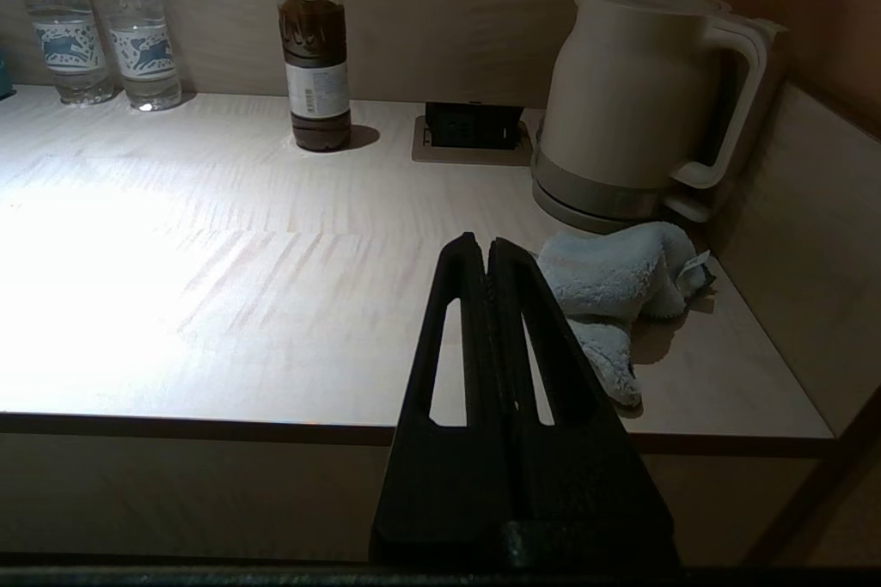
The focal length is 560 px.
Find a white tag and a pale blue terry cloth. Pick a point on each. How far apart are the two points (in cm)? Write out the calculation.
White tag: at (315, 85), depth ≈ 56.0 cm
Pale blue terry cloth: at (625, 274), depth ≈ 35.0 cm
Difference across the image ≈ 31.0 cm
Depth difference = 56.0 - 35.0 = 21.0 cm
Total distance = √(difference across the image² + depth difference²) = √(31.0² + 21.0²) = 37.4 cm
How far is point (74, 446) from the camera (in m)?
0.329
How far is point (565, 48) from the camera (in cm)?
47.1
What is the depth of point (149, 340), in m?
0.368
